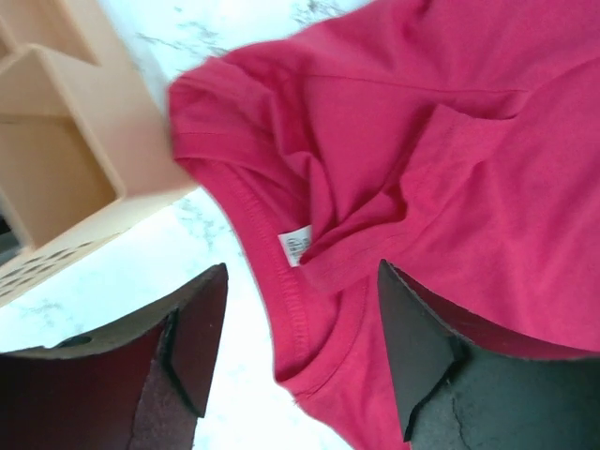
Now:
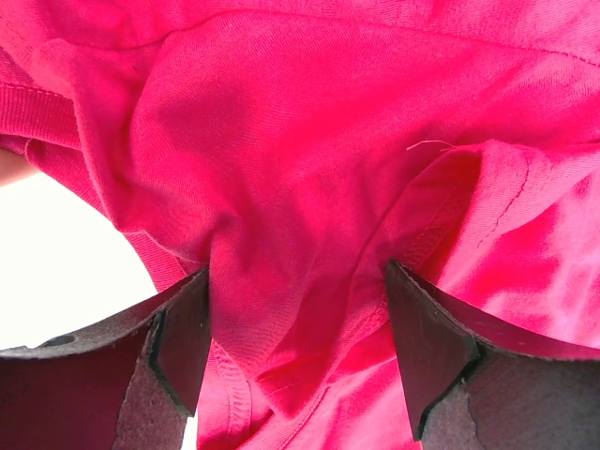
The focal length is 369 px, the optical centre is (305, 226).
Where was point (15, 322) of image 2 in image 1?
[162, 289]
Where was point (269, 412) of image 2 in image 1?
[321, 343]
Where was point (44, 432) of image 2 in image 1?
on the gripper
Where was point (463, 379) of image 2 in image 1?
on the gripper
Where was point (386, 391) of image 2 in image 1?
hidden
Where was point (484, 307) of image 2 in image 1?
[456, 259]
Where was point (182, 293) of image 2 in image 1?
on the gripper
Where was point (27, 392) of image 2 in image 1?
on the gripper
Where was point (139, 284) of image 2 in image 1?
[239, 257]
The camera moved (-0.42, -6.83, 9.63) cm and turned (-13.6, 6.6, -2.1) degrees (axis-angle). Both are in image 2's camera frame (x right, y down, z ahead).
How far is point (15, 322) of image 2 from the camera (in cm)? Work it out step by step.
In image 1: (162, 289)
Lens distortion: small
With the camera's turn undone = (162, 289) rotated by (13.6, -6.6, 2.1) degrees = (112, 195)
Disparity in y = 195 - 322 = -127 px
Pixels from centre = 195 - 226 = -31 px
Depth = (focal length * move down - pixels from centre * move ahead) / disparity = (369 * (-6.83) - (-31) * 9.63) / (-127) = (-2520.27 - (-298.53)) / (-127) = -2221.74 / (-127) = 17.5 cm
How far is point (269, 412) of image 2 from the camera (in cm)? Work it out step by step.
In image 1: (321, 343)
Lens distortion: small
With the camera's turn undone = (321, 343) rotated by (13.6, -6.6, 2.1) degrees = (276, 252)
Disparity in y = 252 - 412 = -160 px
Pixels from centre = 252 - 226 = 26 px
Depth = (focal length * move down - pixels from centre * move ahead) / disparity = (369 * (-6.83) - 26 * 9.63) / (-160) = (-2520.27 - 250.38) / (-160) = -2770.65 / (-160) = 17.3 cm
